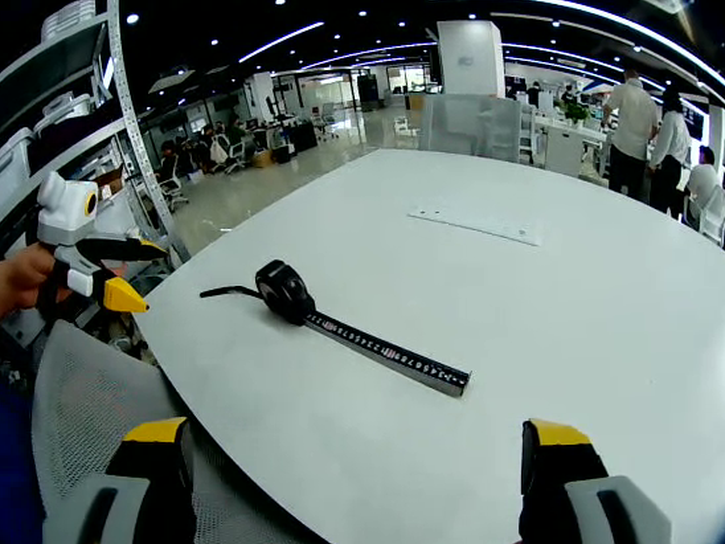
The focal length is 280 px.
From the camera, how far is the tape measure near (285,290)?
379 millimeters.
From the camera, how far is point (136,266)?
860 millimeters.
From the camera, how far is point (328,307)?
428 millimeters.
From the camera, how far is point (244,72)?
4919 millimeters.
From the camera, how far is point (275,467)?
236 millimeters.
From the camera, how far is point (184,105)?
4654 millimeters.
